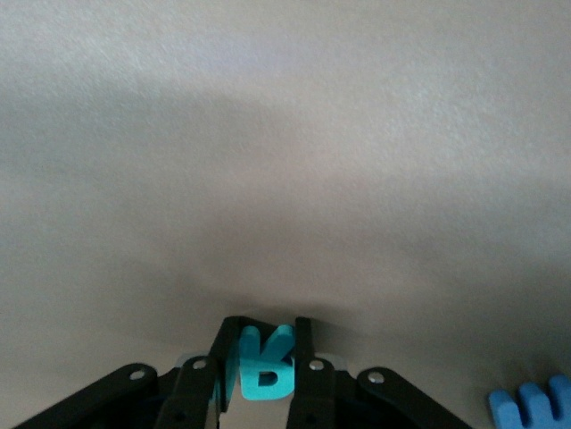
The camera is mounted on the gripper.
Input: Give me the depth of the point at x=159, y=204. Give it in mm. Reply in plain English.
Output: The range from the camera to the point at x=159, y=204 is 144 millimetres.
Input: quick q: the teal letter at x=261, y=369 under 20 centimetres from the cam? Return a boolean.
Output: true
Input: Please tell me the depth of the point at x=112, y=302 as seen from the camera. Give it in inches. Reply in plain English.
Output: In this image, the depth of the point at x=112, y=302 is roughly 6.1 inches.
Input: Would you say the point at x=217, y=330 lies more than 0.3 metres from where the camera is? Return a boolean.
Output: false
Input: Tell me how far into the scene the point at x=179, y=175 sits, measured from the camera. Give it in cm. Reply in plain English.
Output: The distance from the camera to the point at x=179, y=175 is 14.1 centimetres.
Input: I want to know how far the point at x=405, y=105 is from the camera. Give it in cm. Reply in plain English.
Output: The estimated depth of the point at x=405, y=105 from the camera is 13.2 centimetres.
